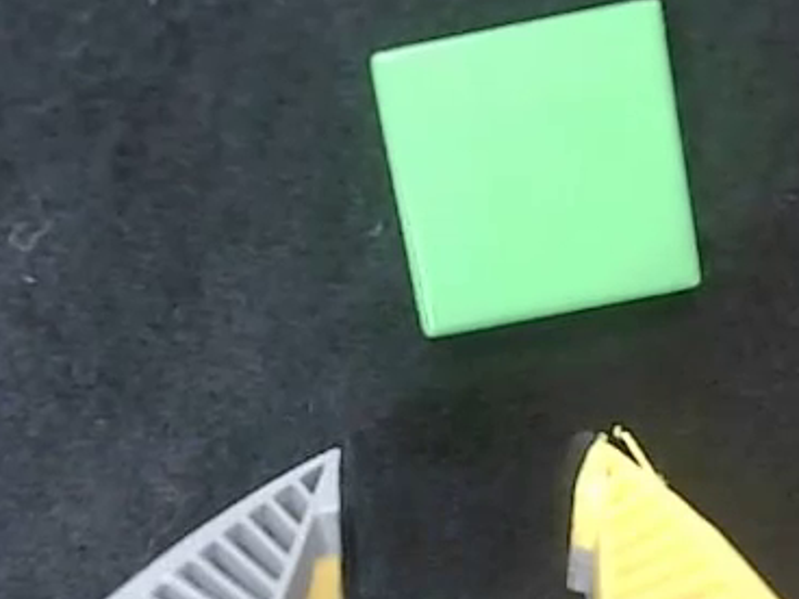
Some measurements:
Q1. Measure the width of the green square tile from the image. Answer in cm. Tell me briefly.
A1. 3.5 centimeters

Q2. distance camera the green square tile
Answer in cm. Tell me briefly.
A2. Close to 11.9 centimeters.

